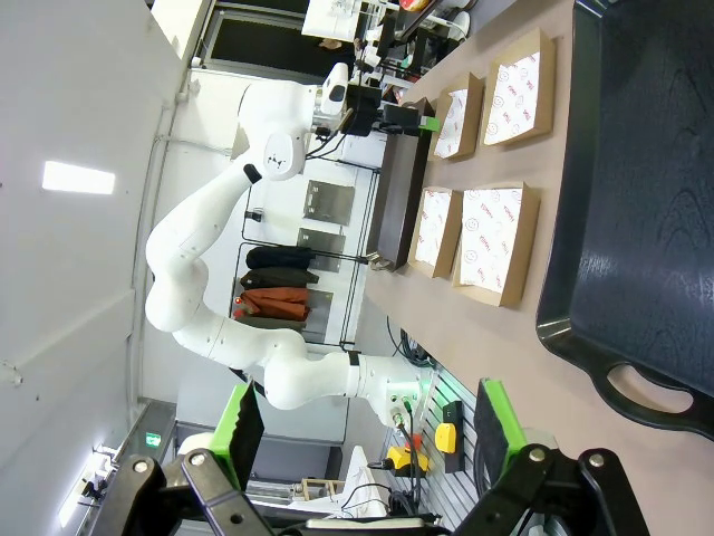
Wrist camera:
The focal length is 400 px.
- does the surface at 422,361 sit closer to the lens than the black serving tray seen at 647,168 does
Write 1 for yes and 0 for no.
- 0
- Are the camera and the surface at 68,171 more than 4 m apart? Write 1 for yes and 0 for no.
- 0
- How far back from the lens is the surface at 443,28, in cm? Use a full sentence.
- The z-distance from the camera to the surface at 443,28 is 275.2 cm.
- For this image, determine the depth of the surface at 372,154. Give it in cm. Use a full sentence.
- The surface at 372,154 lies at roughly 440.1 cm from the camera.
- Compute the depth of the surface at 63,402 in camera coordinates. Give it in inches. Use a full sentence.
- Along the camera's viewing axis, the surface at 63,402 is 98.1 in out.
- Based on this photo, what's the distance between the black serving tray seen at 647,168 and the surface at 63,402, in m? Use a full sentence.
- A straight line from the black serving tray seen at 647,168 to the surface at 63,402 would be 3.577 m long.
